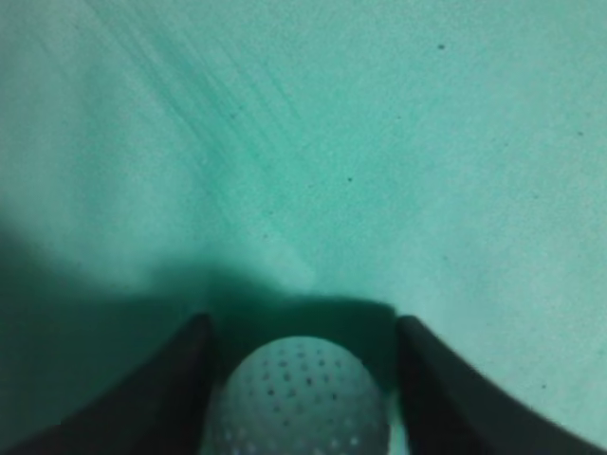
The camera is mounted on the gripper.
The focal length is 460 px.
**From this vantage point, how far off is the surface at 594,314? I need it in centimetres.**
12.4 cm

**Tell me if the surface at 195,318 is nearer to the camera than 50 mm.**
No

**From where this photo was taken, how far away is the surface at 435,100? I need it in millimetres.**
123 mm

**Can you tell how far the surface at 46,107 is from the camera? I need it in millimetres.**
124 mm

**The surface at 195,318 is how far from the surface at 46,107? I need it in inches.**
2.7 in

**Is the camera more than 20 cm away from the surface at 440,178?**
No

